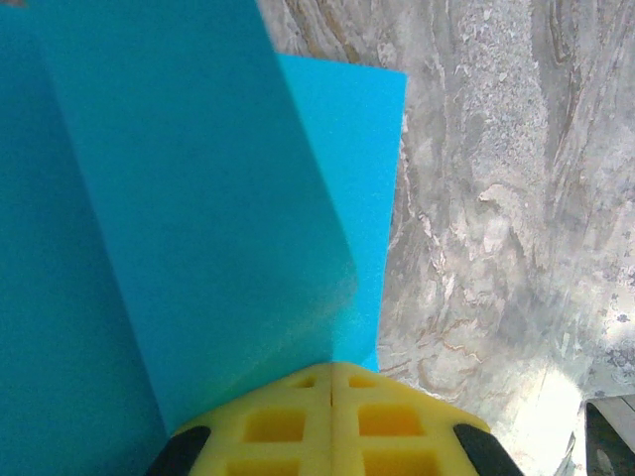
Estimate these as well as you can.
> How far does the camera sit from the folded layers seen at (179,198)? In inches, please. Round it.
That's 2 inches.
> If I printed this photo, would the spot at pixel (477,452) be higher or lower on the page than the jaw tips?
In the photo, the spot at pixel (477,452) appears lower than the jaw tips.
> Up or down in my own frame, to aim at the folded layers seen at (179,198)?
Move the hand up.
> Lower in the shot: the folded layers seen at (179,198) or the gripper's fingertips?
The gripper's fingertips are lower in the shot.
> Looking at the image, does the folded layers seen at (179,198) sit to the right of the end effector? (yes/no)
No
